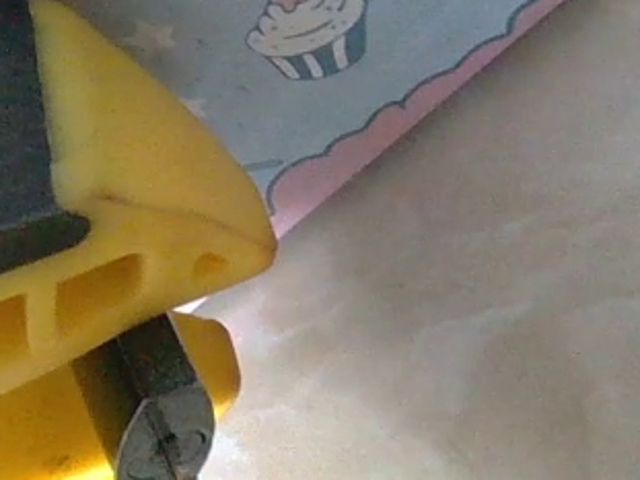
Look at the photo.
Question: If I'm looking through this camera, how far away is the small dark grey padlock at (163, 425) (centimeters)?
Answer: roughly 9.6 cm

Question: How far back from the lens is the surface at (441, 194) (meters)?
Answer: roughly 0.135 m

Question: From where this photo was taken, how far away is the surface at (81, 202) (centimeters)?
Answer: roughly 7.9 cm

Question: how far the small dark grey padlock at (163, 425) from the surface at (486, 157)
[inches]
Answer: roughly 2.6 in

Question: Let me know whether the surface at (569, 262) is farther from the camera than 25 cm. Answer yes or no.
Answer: no

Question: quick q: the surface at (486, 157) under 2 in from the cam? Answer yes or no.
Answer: no

